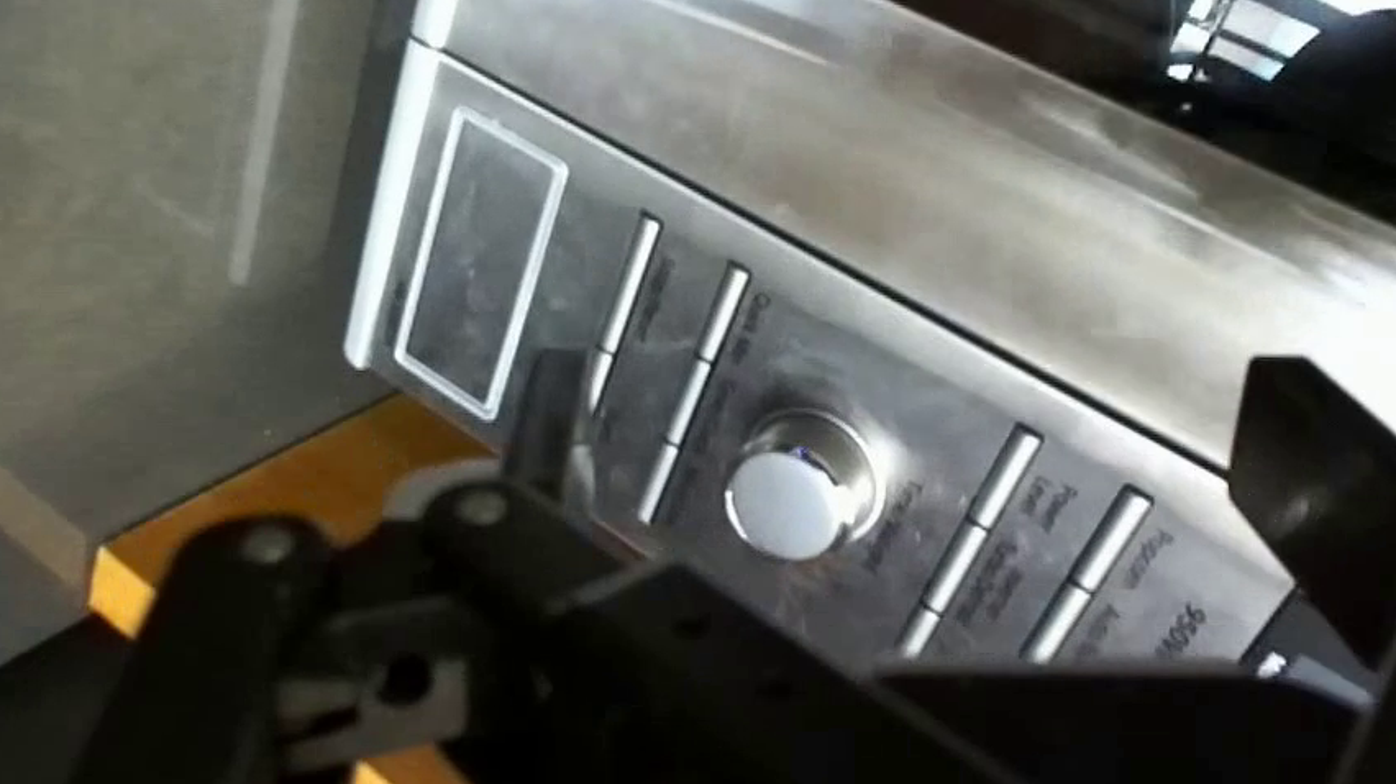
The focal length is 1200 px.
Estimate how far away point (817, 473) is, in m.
0.226
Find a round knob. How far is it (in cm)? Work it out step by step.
Pixel: (802, 487)
Edges: (729, 519), (865, 451)
Span in pixels = √((865 − 729)² + (519 − 451)²) = 152 px
Physical span ≈ 3.0 cm
Distance = focal length × physical span ÷ span in pixels = 1200 × 3.0 ÷ 152 = 23.7 cm
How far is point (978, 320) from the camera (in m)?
0.216
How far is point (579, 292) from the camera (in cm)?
26.3
